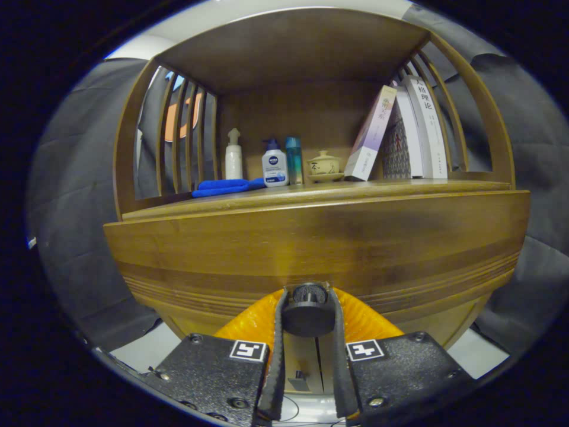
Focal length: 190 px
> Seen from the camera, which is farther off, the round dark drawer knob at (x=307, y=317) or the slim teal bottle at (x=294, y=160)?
The slim teal bottle.
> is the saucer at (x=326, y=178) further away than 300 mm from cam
Yes.
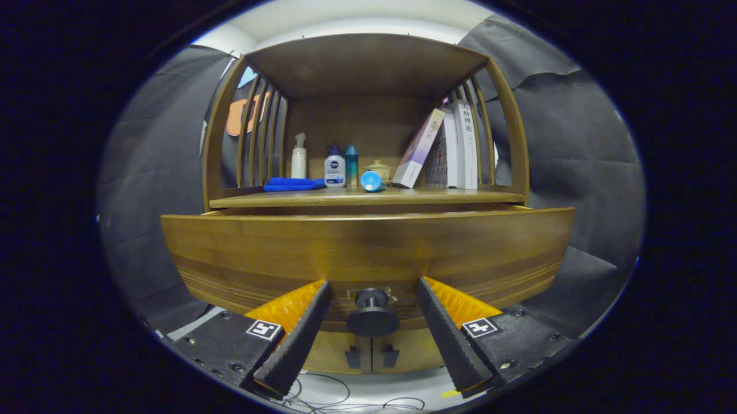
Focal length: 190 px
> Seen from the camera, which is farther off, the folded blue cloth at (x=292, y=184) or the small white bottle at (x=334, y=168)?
The small white bottle.
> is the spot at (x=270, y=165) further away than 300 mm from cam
Yes.
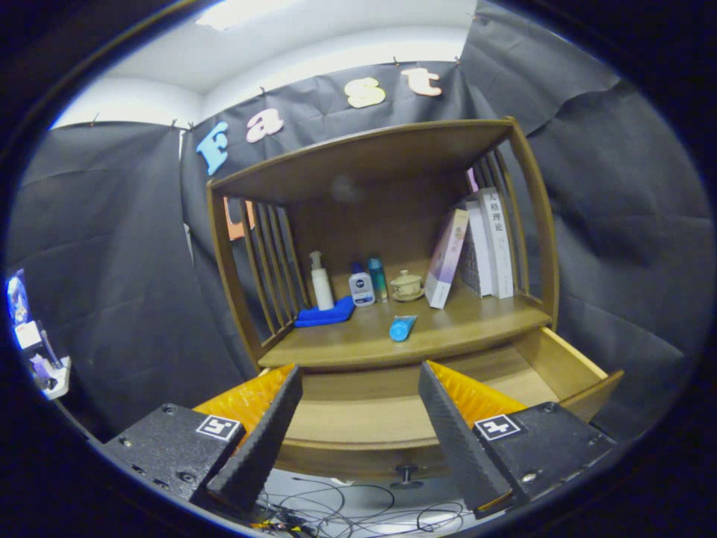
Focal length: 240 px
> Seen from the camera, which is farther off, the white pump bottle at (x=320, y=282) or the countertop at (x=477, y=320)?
The white pump bottle.
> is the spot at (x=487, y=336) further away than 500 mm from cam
No.
